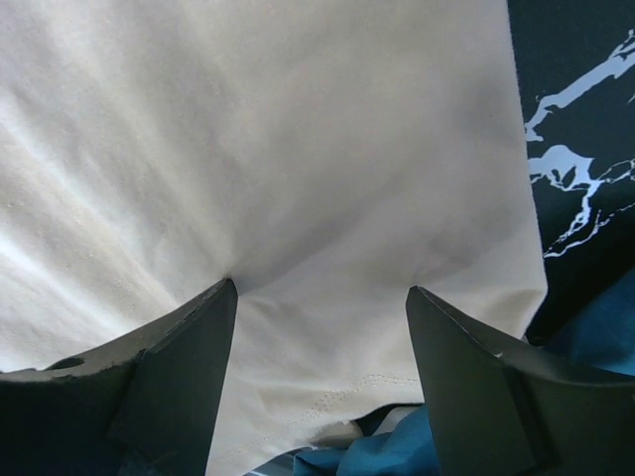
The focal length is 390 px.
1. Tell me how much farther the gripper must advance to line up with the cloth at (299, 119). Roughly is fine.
about 2 centimetres
